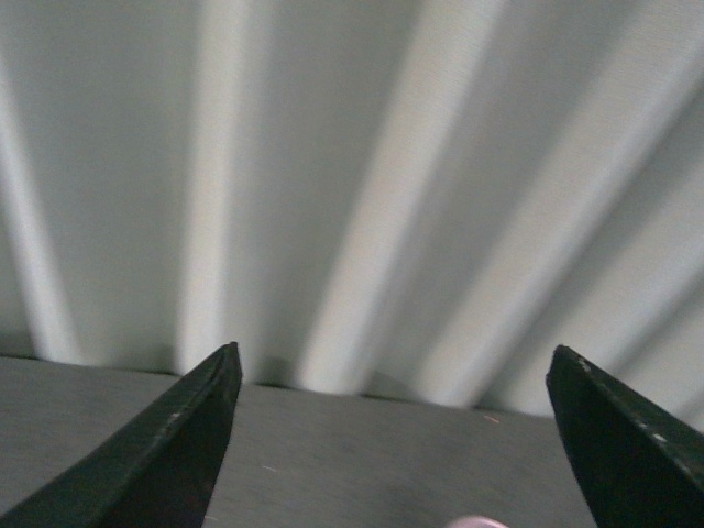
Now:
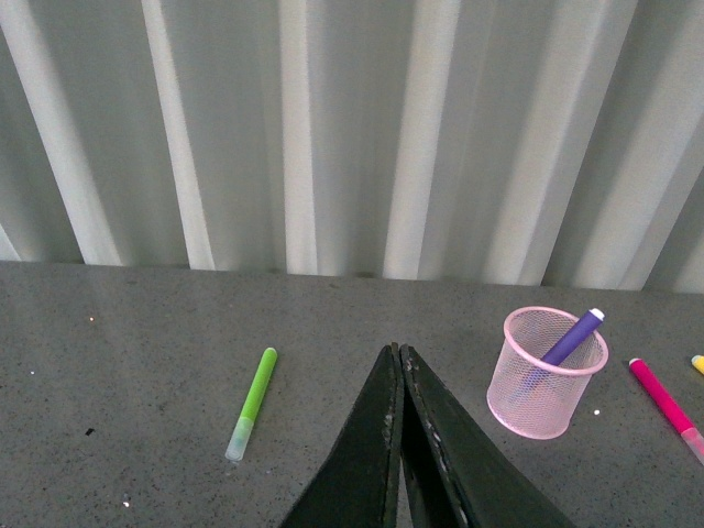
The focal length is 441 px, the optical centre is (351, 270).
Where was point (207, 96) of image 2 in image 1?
[68, 162]
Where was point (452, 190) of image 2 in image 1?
[395, 308]
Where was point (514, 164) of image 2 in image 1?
[471, 286]
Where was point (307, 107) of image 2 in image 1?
[216, 205]
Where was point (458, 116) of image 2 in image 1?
[416, 235]
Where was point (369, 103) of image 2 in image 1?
[304, 198]
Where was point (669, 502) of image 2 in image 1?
out of view
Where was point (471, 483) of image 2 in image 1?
on the gripper
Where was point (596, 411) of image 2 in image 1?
out of view
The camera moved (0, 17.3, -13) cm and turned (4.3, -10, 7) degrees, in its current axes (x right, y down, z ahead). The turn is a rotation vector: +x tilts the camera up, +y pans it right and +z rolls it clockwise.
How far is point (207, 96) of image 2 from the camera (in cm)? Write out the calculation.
Same point in image 1: (68, 162)
Lens distortion: small
Corrected for the turn = (68, 162) rotated by (-4.3, 10, -7) degrees = (161, 232)
Disparity in y = 232 - 96 = 136 px
Pixels from centre = 232 - 270 = -38 px
Depth = (focal length · move down - pixels from centre · move ahead) / disparity = (441 · 17.3 - (-38) · (-13)) / 136 = (7629.3 - 494) / 136 = 7135.3 / 136 = 52.5 cm
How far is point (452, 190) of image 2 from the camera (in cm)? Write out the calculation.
Same point in image 1: (395, 308)
Lens distortion: small
Corrected for the turn = (395, 308) rotated by (-4.3, 10, -7) degrees = (482, 333)
Disparity in y = 333 - 190 = 143 px
Pixels from centre = 333 - 270 = 63 px
Depth = (focal length · move down - pixels from centre · move ahead) / disparity = (441 · 17.3 - 63 · (-13)) / 143 = (7629.3 - (-819)) / 143 = 8448.3 / 143 = 59.1 cm
